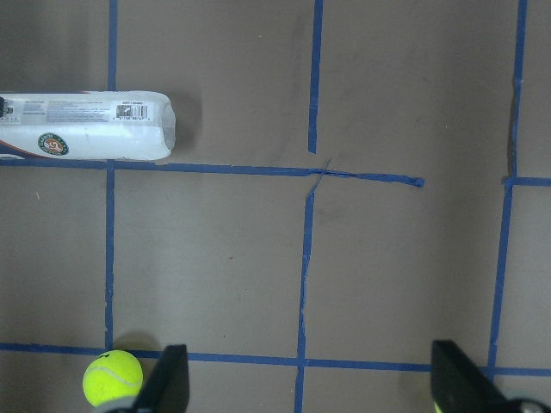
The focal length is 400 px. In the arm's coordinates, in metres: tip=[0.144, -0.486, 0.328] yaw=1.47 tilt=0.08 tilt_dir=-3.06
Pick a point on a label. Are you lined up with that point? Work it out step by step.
Label: at (50, 142)
Spot straight below the gripper: (294, 249)
Error right in the picture ≈ -0.255 m
Error up in the picture ≈ 0.127 m
Picture right, in the arm's axes = (cos(yaw), sin(yaw)) = (cos(1.47), sin(1.47)) = (0.101, 0.995)
Picture up, in the arm's axes = (-sin(yaw), cos(yaw)) = (-0.995, 0.101)
Move = error right × picture right + error up × picture up = -0.255 × (0.101, 0.995) + 0.127 × (-0.995, 0.101) = (-0.152, -0.241) m
Goal = tip + move = (0.144, -0.486) + (-0.152, -0.241) = (-0.008, -0.727) m
Distance to move = √((-0.152)² + (-0.241)²) = 0.285 m
Lined up (within 0.02 m)? 0.285 ≥ 0.02, so no
